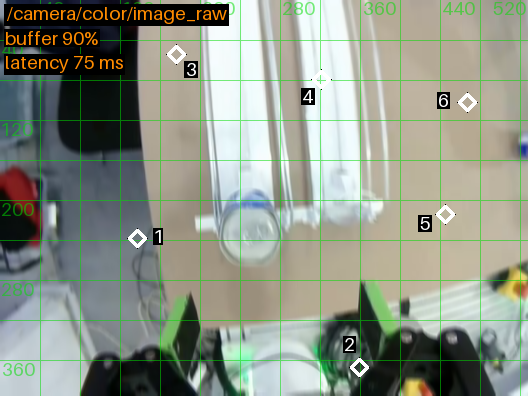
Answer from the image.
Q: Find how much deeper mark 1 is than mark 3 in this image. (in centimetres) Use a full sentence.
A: The camera's distance to mark 1 is greater than its distance to mark 3 by 96.6 centimeters.
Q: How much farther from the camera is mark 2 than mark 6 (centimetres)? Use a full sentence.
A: Along the viewing axis, mark 2 lies beyond mark 6 by 19.2 centimeters.
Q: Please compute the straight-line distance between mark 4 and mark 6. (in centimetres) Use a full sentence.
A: The distance separating mark 4 and mark 6 is roughly 24.7 centimeters.
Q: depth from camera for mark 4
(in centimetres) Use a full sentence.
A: Along the camera's viewing axis, mark 4 is 34.6 centimeters out.
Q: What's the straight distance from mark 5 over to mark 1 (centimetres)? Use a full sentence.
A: Taking depth into account, mark 5 and mark 1 are 126.1 centimeters apart.
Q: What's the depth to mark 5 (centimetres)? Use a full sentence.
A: Seen from the camera, mark 5 lies at a depth of 40.6 centimeters.
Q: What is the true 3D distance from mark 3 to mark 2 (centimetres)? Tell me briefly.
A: Straight-line distance, mark 3 to mark 2: 66.3 centimeters.
